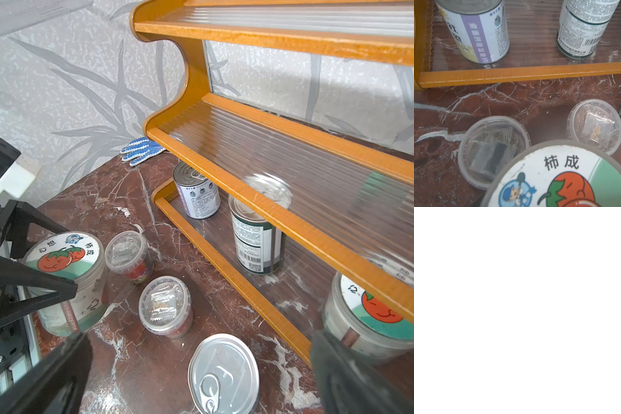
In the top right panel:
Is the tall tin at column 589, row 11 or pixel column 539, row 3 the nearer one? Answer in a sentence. Of the tall tin at column 589, row 11 and pixel column 539, row 3, the lower depth value goes to the tall tin at column 589, row 11.
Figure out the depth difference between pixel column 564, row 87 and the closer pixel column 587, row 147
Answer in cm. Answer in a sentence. The depth gap between pixel column 587, row 147 and the farther pixel column 564, row 87 is 18.0 cm.
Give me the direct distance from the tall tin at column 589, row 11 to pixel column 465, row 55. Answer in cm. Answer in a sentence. Pixel column 465, row 55 lies at a distance from the tall tin at column 589, row 11 of about 18.0 cm.
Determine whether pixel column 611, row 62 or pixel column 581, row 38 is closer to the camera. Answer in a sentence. Depth-wise, of pixel column 611, row 62 and pixel column 581, row 38, the nearer is pixel column 581, row 38.
